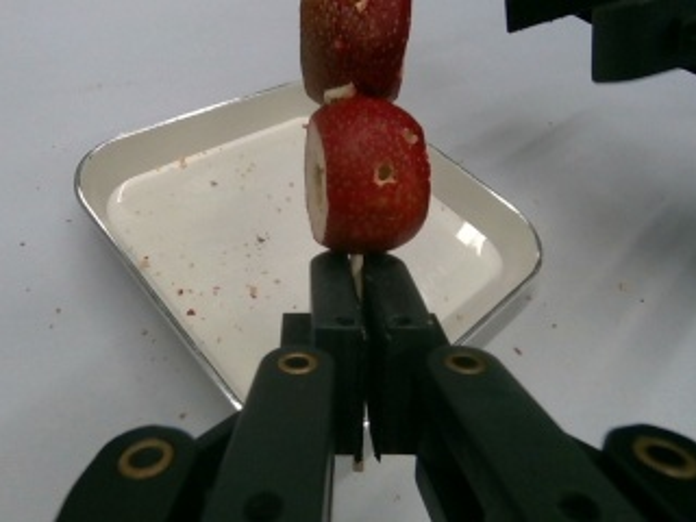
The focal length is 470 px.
Query: What's the minimum gripper opening that fits around the red fruit near (366, 159)? Reply in plain English.
Result: Maybe 2.5 cm.
